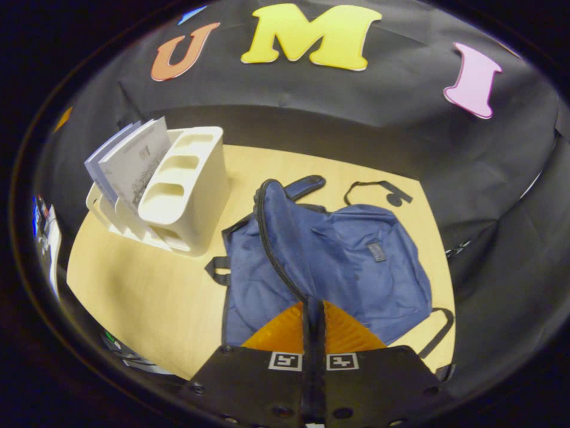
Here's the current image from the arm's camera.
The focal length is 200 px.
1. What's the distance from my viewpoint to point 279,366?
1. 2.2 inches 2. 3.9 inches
1.
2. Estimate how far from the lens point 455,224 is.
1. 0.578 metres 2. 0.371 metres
1.
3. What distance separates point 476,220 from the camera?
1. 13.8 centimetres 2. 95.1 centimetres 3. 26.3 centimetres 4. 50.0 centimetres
4.
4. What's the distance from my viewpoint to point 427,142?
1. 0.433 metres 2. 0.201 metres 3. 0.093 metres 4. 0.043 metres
1.
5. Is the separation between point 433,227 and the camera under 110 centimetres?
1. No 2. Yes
2.
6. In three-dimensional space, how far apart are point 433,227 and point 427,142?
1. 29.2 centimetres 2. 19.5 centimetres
1.
